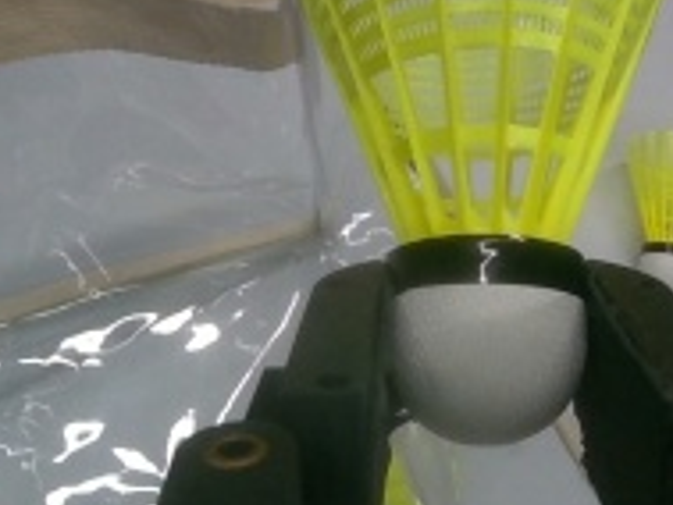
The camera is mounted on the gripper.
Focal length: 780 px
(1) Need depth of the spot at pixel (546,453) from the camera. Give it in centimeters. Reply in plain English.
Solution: 36.0 centimetres, roughly.
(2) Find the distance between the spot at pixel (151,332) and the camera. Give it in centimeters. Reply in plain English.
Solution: It's roughly 35.6 centimetres from the lens.
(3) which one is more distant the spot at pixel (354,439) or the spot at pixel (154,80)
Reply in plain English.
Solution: It would be the spot at pixel (154,80).
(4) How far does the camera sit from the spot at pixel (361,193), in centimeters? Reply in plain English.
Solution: About 39.9 centimetres.
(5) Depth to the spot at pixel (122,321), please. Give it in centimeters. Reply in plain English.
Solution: 35.5 centimetres or so.
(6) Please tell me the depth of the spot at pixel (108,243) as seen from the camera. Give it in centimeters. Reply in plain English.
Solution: About 35.9 centimetres from the camera.
